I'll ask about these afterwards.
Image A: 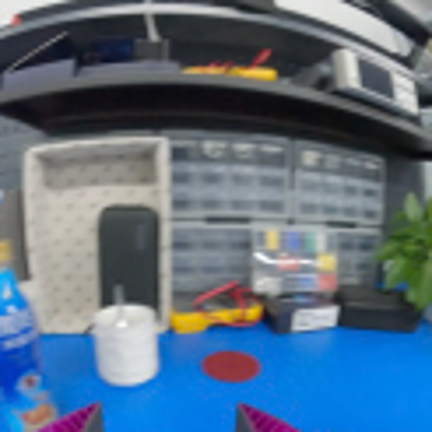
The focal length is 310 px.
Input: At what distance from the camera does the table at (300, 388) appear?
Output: The table at (300, 388) lies at roughly 0.372 m from the camera.
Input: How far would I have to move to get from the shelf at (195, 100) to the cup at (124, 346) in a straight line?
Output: The 3D distance between the shelf at (195, 100) and the cup at (124, 346) comes to 0.472 m.
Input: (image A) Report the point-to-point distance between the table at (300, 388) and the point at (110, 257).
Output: The table at (300, 388) and the point at (110, 257) sit about 0.373 m from each other.
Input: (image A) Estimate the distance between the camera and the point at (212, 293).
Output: The depth of the point at (212, 293) is 0.590 m.
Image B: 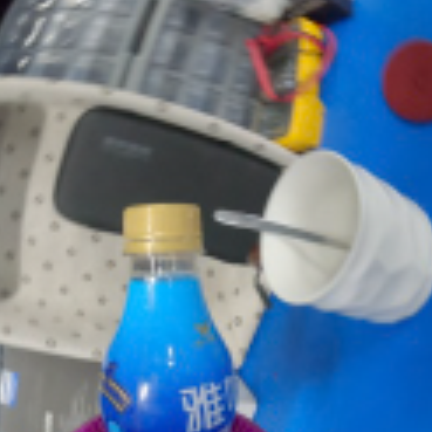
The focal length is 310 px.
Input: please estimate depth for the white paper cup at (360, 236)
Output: From the viewpoint of this photo, the white paper cup at (360, 236) is 0.120 m away.
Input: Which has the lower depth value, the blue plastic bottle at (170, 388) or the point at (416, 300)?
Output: For the blue plastic bottle at (170, 388) versus the point at (416, 300), closer to the camera is the blue plastic bottle at (170, 388).
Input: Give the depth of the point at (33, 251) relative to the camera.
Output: The point at (33, 251) has a depth from the camera of 0.299 m.
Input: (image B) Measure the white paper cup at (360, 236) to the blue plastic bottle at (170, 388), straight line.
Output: distance from the white paper cup at (360, 236) to the blue plastic bottle at (170, 388) is roughly 0.095 m
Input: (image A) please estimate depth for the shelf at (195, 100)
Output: Measured from the camera, the shelf at (195, 100) is 0.589 m away.
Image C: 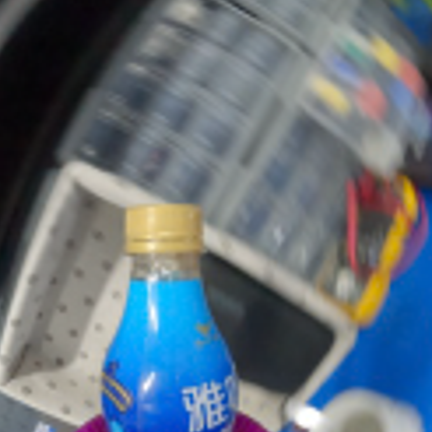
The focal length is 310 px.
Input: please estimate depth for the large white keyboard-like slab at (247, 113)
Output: The range from the camera to the large white keyboard-like slab at (247, 113) is 0.351 m.
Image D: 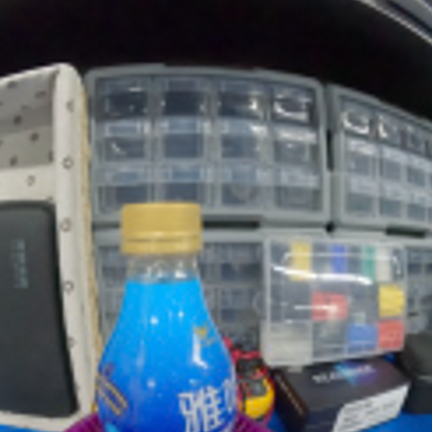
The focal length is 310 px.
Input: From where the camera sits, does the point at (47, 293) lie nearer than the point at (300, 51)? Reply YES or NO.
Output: YES.
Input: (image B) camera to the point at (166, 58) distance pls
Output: Relative to the camera, the point at (166, 58) sits at a depth of 0.342 m.
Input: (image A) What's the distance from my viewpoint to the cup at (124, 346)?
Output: The cup at (124, 346) sits 0.345 m from the camera.
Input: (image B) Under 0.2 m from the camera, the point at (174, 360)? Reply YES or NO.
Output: YES.
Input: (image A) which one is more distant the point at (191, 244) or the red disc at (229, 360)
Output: Given the point at (191, 244) and the red disc at (229, 360), the farther one from the lens is the point at (191, 244).
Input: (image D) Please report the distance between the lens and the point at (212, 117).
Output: Measured from the camera, the point at (212, 117) is 0.334 m away.
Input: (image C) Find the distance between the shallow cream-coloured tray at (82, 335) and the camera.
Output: The shallow cream-coloured tray at (82, 335) has a depth from the camera of 0.315 m.
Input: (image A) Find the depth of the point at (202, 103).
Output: The estimated depth of the point at (202, 103) from the camera is 0.622 m.
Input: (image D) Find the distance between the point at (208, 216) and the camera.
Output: The point at (208, 216) lies at roughly 0.340 m from the camera.
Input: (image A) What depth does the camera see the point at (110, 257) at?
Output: Looking through the camera, the point at (110, 257) is about 0.504 m away.
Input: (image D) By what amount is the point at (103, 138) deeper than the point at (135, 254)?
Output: Measured from the camera, the point at (103, 138) sits behind the point at (135, 254) by 0.216 m.
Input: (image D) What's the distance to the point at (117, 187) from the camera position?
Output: The point at (117, 187) lies at roughly 0.322 m from the camera.
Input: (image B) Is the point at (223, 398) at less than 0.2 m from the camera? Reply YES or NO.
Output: YES.
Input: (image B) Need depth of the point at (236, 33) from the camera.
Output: Measured from the camera, the point at (236, 33) is 0.362 m away.
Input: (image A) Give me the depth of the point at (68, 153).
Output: The distance between the lens and the point at (68, 153) is 0.506 m.
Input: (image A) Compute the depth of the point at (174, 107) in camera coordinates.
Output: The point at (174, 107) has a depth from the camera of 0.657 m.
